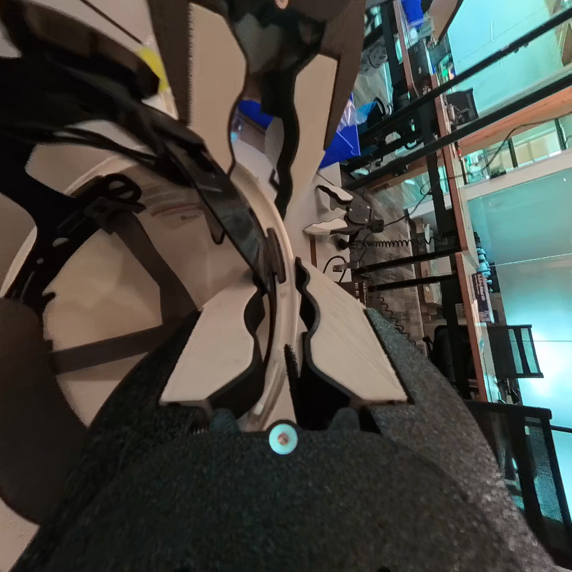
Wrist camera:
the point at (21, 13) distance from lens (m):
0.078
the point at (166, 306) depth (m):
0.253
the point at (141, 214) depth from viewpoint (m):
0.203
